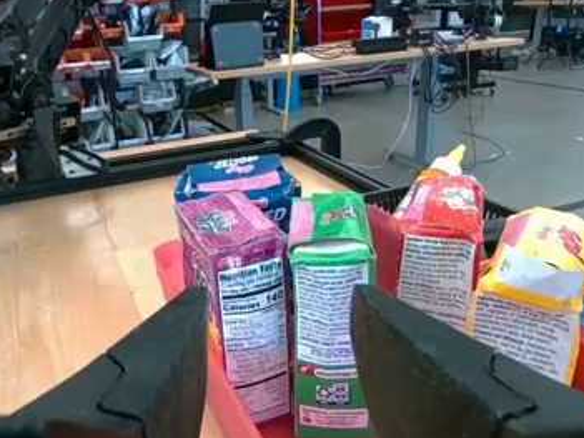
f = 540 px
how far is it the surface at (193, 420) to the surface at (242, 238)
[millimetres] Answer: 175mm
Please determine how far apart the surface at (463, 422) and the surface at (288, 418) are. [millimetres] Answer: 255mm
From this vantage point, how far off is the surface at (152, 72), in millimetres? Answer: 1955mm
